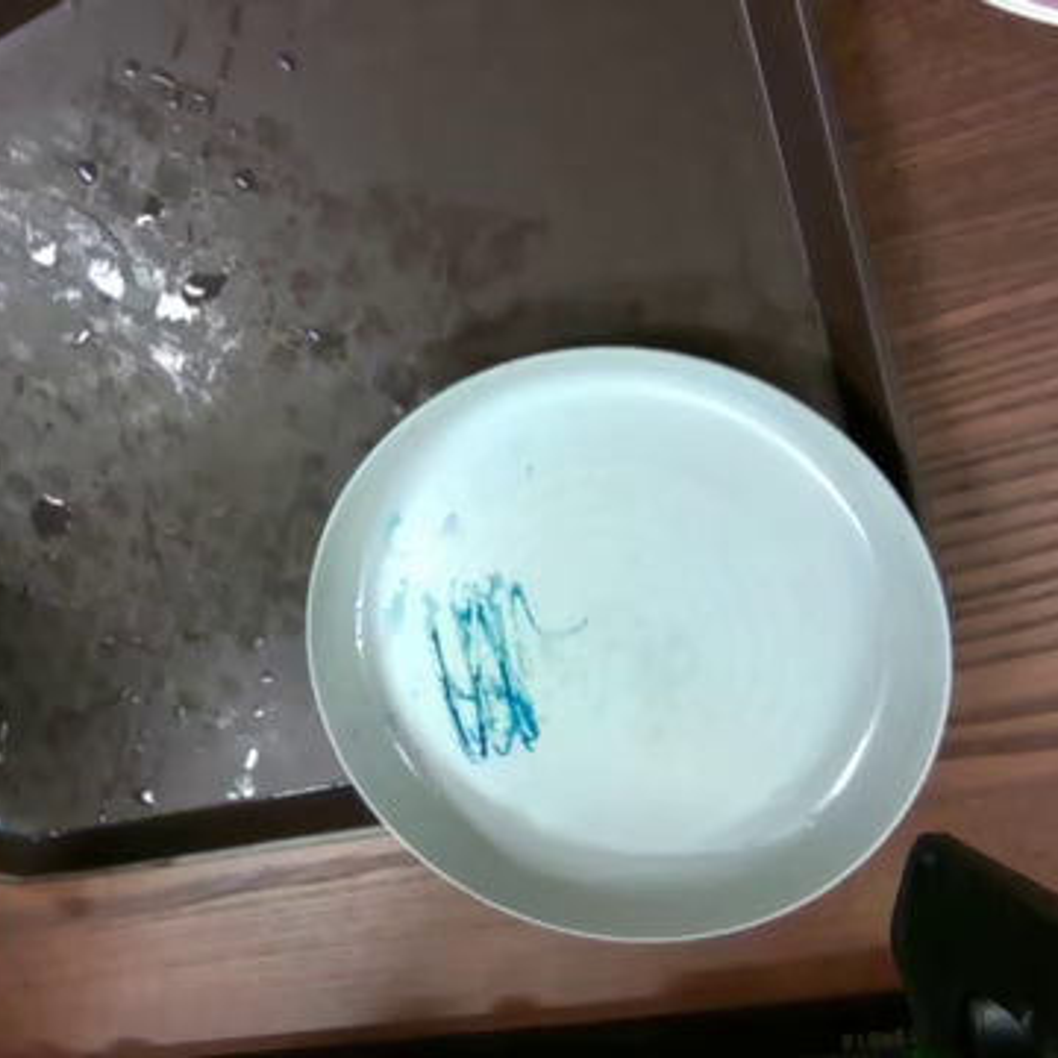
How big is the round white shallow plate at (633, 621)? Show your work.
True size ≈ 19.2 cm
Edge pixels: (310, 643), (947, 643)
Size in the image = 947 - 310 = 637 px
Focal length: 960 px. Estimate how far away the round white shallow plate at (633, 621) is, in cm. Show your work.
Depth = focal length * true size / size in the image = 960 * 19.2 / 637 = 28.9 cm
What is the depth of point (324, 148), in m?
0.28
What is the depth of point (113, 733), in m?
0.38
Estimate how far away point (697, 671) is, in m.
0.30
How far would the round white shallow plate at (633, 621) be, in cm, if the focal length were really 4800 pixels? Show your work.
Depth = focal length * true size / size in the image = 4800 * 19.2 / 637 = 144.7 cm
